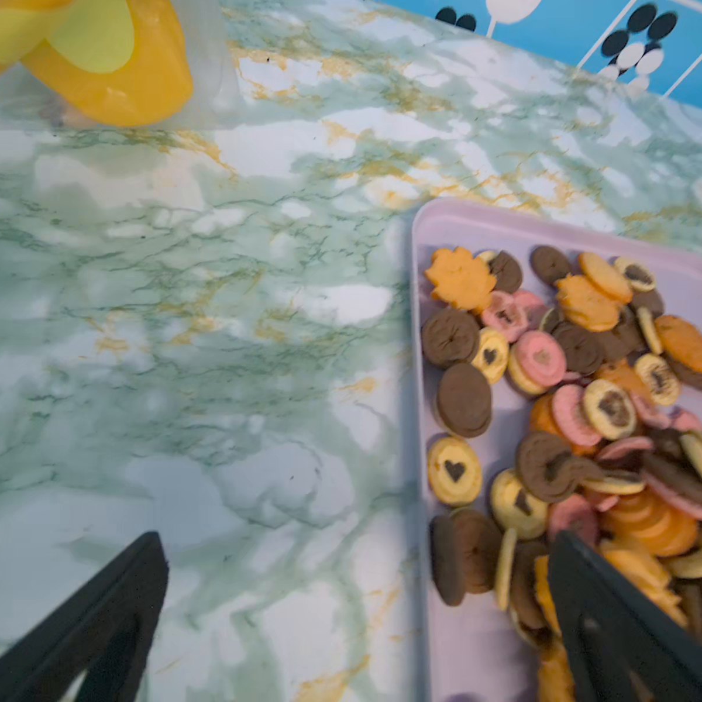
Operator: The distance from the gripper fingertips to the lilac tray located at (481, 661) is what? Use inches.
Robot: 5.0
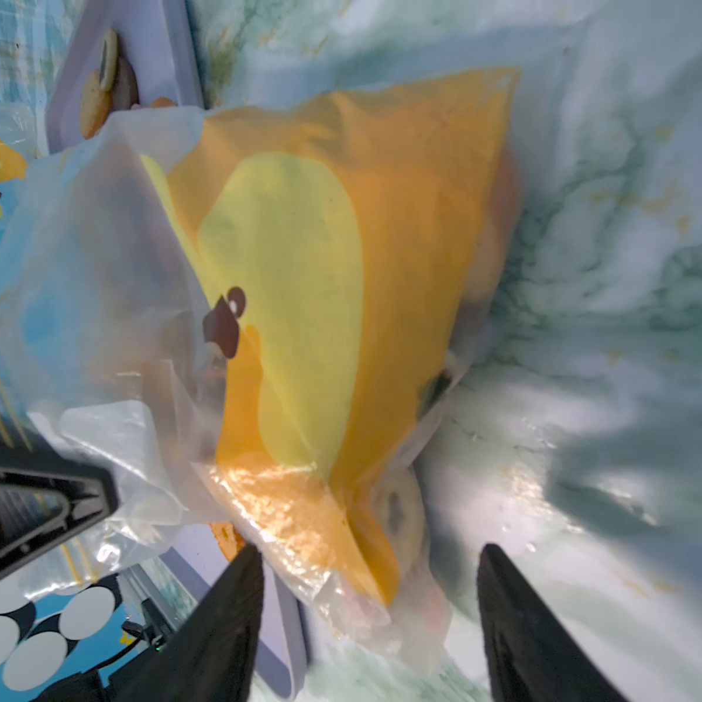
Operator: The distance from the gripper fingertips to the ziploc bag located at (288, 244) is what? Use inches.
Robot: 2.9
